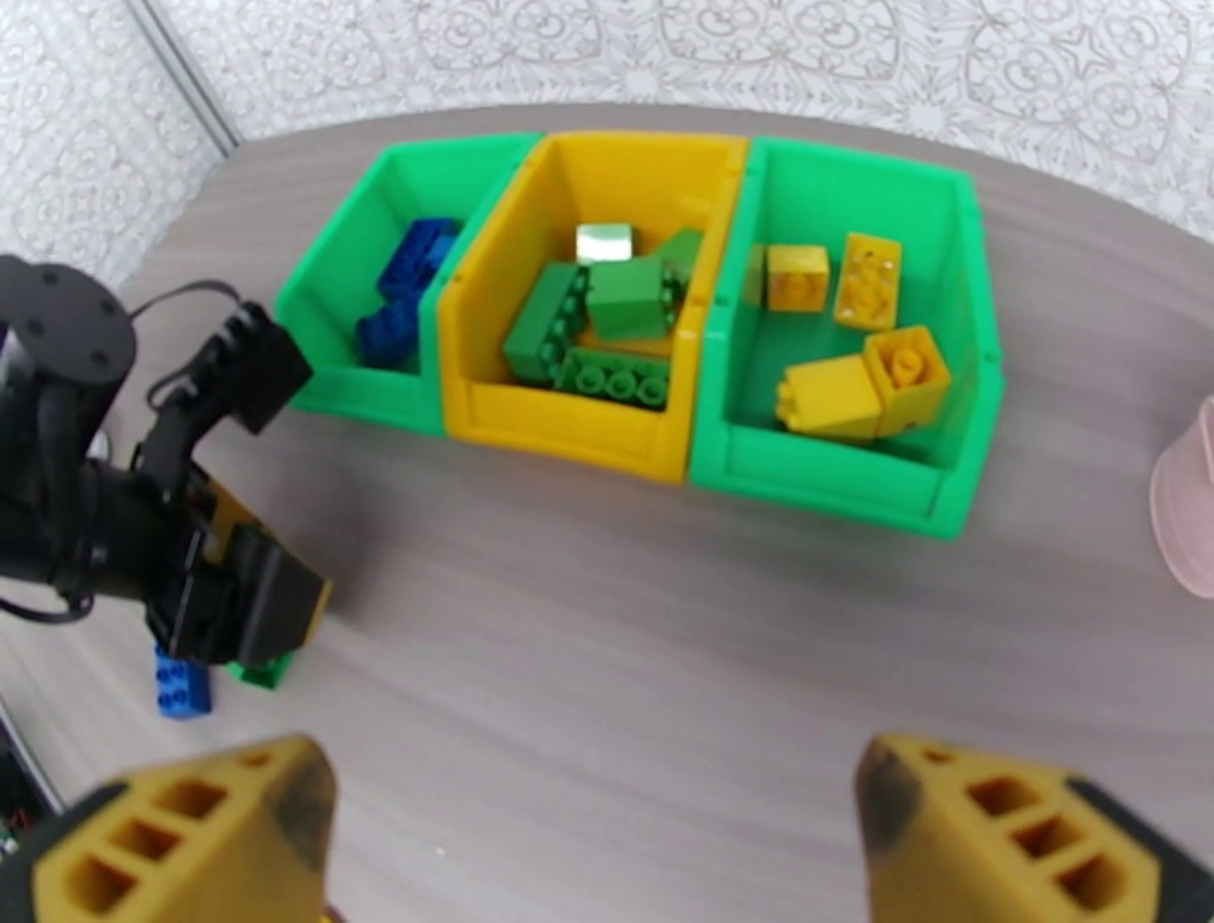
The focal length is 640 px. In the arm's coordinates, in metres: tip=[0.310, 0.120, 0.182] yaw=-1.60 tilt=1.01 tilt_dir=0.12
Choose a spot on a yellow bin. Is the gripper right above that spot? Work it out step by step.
Yellow bin: pixel (562, 427)
Going straight down, the gripper lands at: (698, 783)
Gap right in the image ≈ -0.048 m
Gap up in the image ≈ 0.151 m
Image right, in the arm's axes = (cos(yaw), sin(yaw)) = (cos(-1.60), sin(-1.60)) = (-0.029, -1.000)
Image up, in the arm's axes = (-sin(yaw), cos(yaw)) = (1.000, -0.029)
Move = gap right · image right + gap up · image up = -0.048 · (-0.029, -1.000) + 0.151 · (1.000, -0.029) = (0.152, 0.044) m
Goal = tip + move = (0.310, 0.120) + (0.152, 0.044) = (0.462, 0.164) m
Length of the move = √(0.152² + 0.044²) = 0.158 m
Lined up (within 0.02 m)? 0.158 ≥ 0.02, so no
